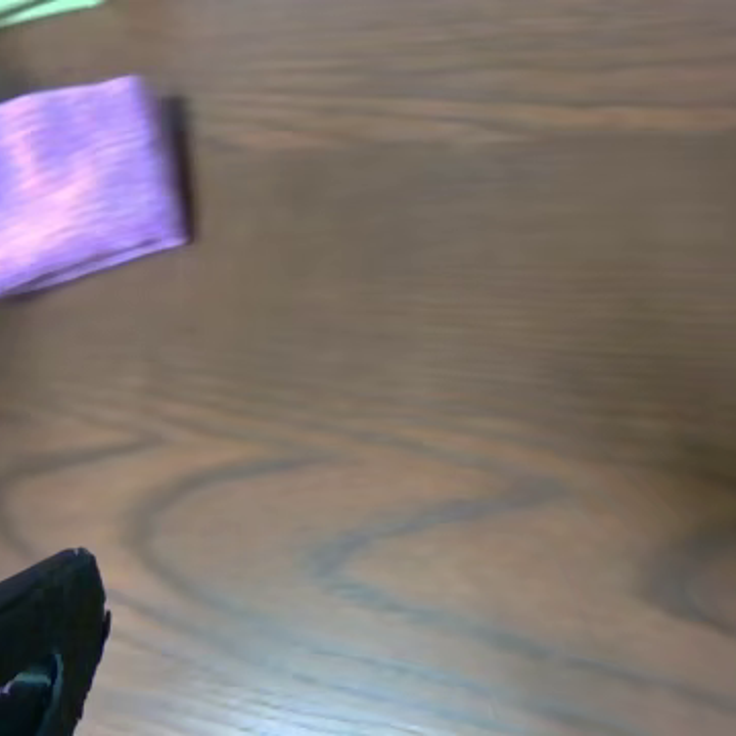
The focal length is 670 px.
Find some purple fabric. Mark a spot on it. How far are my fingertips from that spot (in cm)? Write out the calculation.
Where the fingertips would meet: pixel (415, 608), depth ≈ 9.5 cm
Purple fabric: pixel (29, 197), depth ≈ 37.4 cm
Ahead = object depth − fingertip depth = 37.4 − 9.5 = 27.9 cm
Right of the fingertips ≈ -22.0 cm
Down from the fingertips ≈ -13.0 cm
Total distance = √(ahead² + right² + down²) = √(27.9² + (-22.0)² + (-13.0)²) = 37.8 cm
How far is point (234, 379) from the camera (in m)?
0.330
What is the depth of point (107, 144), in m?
0.376
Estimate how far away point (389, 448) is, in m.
0.294
